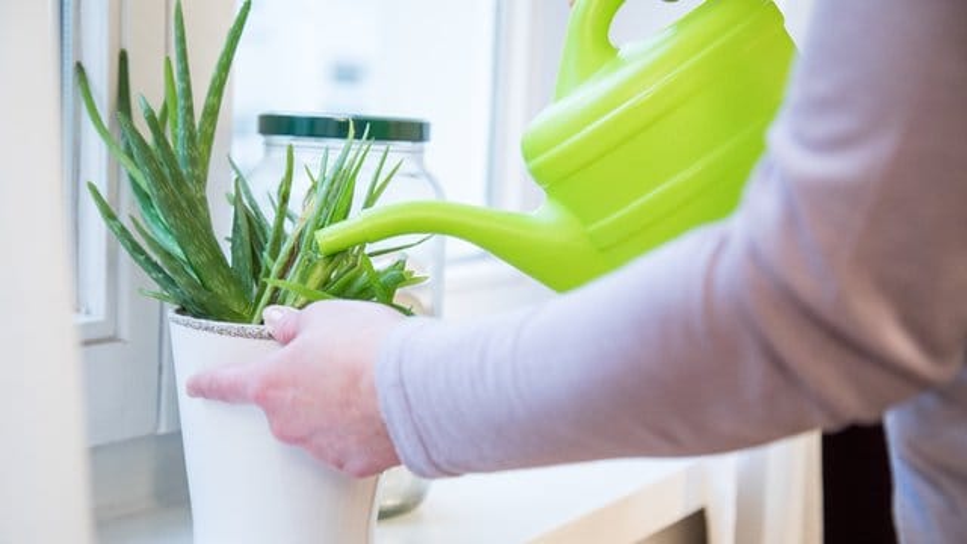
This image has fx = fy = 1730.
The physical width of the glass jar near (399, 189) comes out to 0.121 m.
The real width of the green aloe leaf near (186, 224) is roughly 0.020 m.
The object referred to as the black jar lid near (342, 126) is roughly 0.110 m long.
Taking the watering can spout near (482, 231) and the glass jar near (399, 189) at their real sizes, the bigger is the glass jar.
